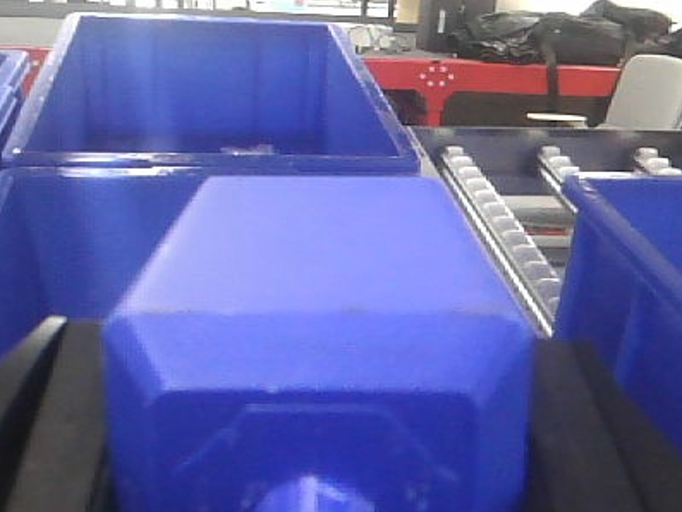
Can you tell if the spot at <492, 366> is closer to the camera than the spot at <490, 24>? Answer yes or no. Answer: Yes
Let me check the distance from the spot at <172, 114> to the spot at <492, 366>. Use a full sentence. Answer: The distance from the spot at <172, 114> to the spot at <492, 366> is 40.1 inches.
If I'm looking through this camera, how far away is the spot at <341, 457>? Use a full sentence. Answer: The image puts the spot at <341, 457> at a depth of 3.1 inches.
The spot at <165, 382> and the spot at <98, 361>: distance? Use a full sentence. Answer: From the spot at <165, 382> to the spot at <98, 361> it is 1.2 inches.
Depth estimate for the spot at <98, 361>, please. Use a full sentence. Answer: Along the camera's viewing axis, the spot at <98, 361> is 4.1 inches out.
